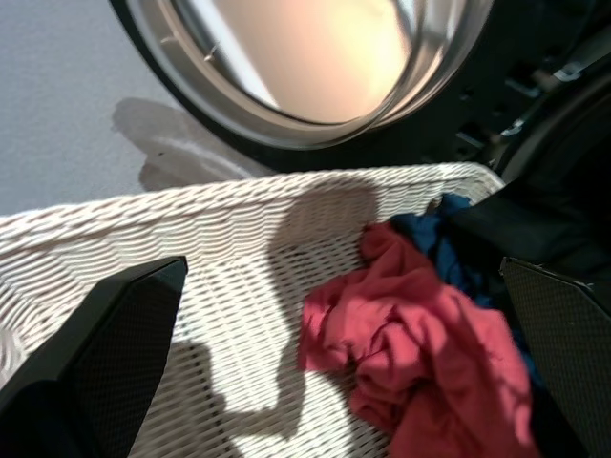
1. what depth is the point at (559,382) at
~82 mm.
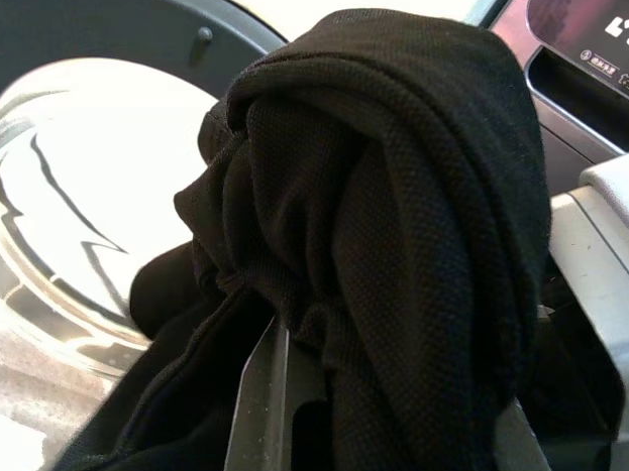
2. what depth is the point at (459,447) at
~63 mm.
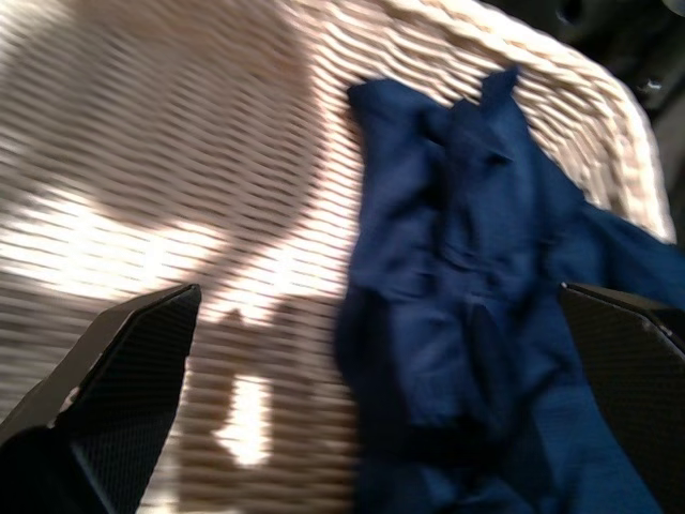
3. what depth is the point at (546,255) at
~150 mm.
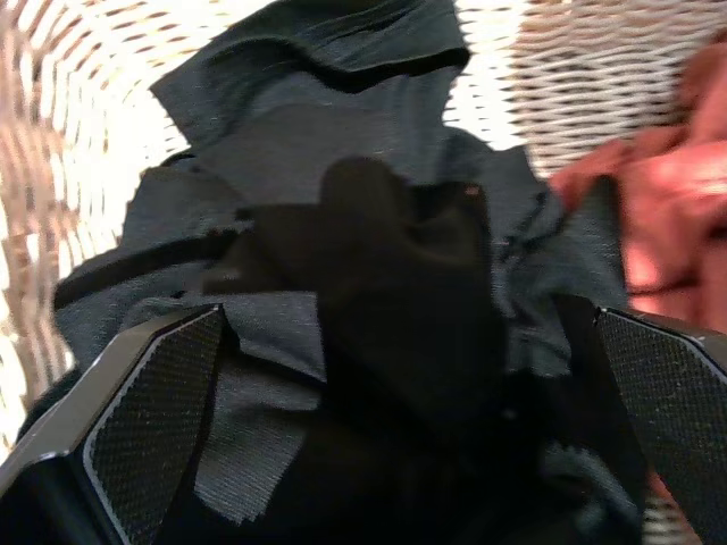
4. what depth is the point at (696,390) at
~77 mm.
